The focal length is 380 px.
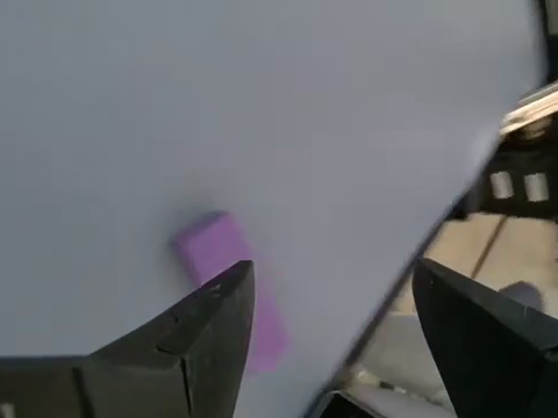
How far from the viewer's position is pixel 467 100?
29.4 cm

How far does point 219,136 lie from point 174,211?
38 mm

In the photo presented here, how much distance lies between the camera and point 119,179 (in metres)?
0.142

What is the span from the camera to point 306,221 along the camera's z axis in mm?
201

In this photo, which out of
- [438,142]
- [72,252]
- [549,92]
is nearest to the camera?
[72,252]

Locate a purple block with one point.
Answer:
[222,266]

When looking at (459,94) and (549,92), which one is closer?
(459,94)

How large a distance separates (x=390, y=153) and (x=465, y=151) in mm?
101

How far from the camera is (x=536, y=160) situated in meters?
0.455

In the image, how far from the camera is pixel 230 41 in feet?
0.536

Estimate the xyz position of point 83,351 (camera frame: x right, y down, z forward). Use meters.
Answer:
(-0.072, 0.052, 0.140)

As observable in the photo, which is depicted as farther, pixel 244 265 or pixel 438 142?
pixel 438 142

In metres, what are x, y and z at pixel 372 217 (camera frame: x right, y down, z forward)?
(0.059, 0.006, 0.235)

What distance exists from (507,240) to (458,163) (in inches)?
81.57

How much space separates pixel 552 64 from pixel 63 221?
456 mm

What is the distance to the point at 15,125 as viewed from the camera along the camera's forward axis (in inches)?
4.78

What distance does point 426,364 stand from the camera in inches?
9.88

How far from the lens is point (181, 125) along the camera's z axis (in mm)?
154
